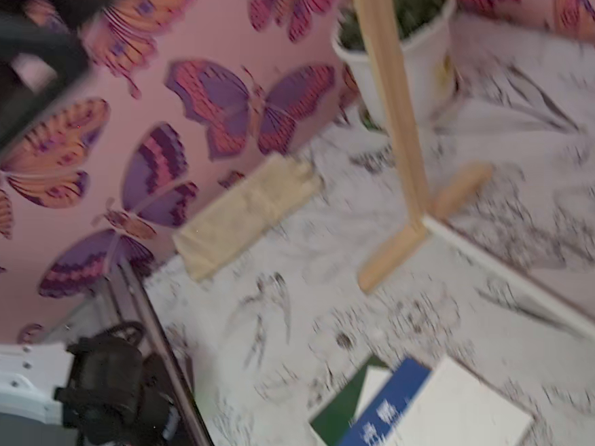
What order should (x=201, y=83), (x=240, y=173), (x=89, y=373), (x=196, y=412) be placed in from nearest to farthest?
1. (x=89, y=373)
2. (x=196, y=412)
3. (x=201, y=83)
4. (x=240, y=173)

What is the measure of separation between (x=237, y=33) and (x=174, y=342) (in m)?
0.44

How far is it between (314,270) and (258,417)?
0.623ft

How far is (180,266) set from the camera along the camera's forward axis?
0.73m

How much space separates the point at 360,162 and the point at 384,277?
0.21m

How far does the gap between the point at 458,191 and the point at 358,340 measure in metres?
0.22

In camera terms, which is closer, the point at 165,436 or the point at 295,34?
the point at 165,436

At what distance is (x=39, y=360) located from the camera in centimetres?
44.3

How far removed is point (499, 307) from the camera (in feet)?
1.56

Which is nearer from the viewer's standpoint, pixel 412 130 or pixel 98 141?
pixel 412 130

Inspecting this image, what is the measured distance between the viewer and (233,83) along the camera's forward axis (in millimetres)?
749

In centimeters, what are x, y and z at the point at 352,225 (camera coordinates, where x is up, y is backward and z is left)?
(-0.4, -63.2, -7.7)

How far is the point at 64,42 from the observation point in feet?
0.56

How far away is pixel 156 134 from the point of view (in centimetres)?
72.3

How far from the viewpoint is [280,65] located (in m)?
0.78

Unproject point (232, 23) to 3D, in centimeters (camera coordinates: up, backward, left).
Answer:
(27.3, -70.9, 9.5)

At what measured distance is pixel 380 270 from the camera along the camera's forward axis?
553mm

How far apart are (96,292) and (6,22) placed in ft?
2.20

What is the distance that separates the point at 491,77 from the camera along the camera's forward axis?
0.70 metres

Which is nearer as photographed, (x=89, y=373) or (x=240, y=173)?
(x=89, y=373)

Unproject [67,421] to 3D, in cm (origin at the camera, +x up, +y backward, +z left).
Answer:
(-17.7, -43.2, 21.8)

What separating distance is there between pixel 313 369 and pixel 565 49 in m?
0.56

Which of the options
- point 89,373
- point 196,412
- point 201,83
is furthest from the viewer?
point 201,83
